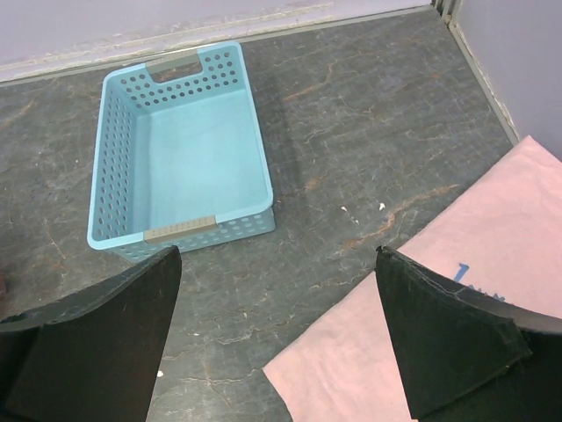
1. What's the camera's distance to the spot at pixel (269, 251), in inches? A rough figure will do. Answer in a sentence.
From the viewpoint of this photo, the spot at pixel (269, 251) is 17 in away.
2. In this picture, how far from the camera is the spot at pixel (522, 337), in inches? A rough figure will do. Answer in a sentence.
Seen from the camera, the spot at pixel (522, 337) lies at a depth of 2 in.
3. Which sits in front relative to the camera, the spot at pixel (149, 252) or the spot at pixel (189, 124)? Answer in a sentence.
Of the spot at pixel (149, 252) and the spot at pixel (189, 124), the shallower in depth is the spot at pixel (149, 252).
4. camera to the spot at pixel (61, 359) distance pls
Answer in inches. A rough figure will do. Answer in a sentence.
The spot at pixel (61, 359) sits 3 in from the camera.
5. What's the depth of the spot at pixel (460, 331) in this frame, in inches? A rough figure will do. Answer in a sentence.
The distance between the lens and the spot at pixel (460, 331) is 3 in.
